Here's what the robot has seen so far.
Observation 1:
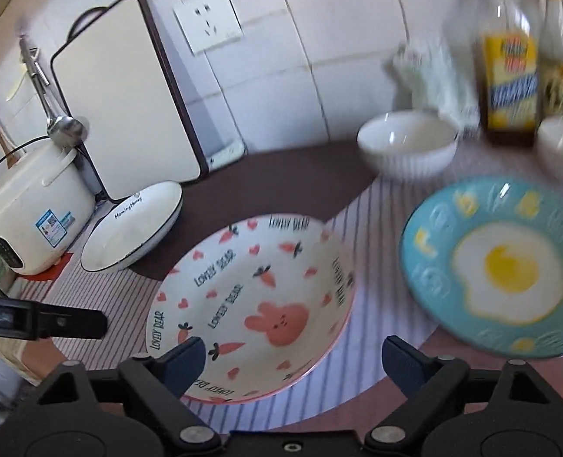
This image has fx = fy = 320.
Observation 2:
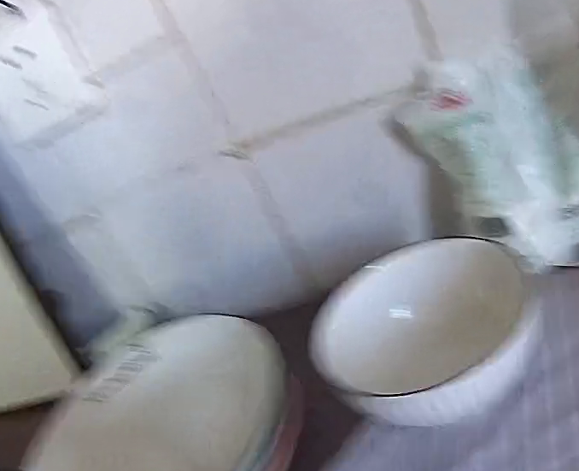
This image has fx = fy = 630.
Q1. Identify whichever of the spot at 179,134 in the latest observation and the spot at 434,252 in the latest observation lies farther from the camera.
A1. As for the spot at 179,134 in the latest observation and the spot at 434,252 in the latest observation, the farther away is the spot at 179,134 in the latest observation.

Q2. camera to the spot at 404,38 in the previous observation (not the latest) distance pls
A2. The distance between the camera and the spot at 404,38 in the previous observation (not the latest) comes out to 35.8 centimeters.

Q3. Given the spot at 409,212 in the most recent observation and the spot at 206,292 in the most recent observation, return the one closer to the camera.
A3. Of the spot at 409,212 in the most recent observation and the spot at 206,292 in the most recent observation, the shallower in depth is the spot at 409,212 in the most recent observation.

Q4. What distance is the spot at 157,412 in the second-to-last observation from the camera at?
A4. From where the picture was taken, the spot at 157,412 in the second-to-last observation is about 6.0 centimeters away.

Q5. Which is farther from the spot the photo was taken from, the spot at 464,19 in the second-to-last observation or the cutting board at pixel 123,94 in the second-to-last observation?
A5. Between the spot at 464,19 in the second-to-last observation and the cutting board at pixel 123,94 in the second-to-last observation, the more distant from the lens is the cutting board at pixel 123,94 in the second-to-last observation.

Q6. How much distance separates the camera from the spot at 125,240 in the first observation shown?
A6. The z-distance from the camera to the spot at 125,240 in the first observation shown is 49.8 centimeters.

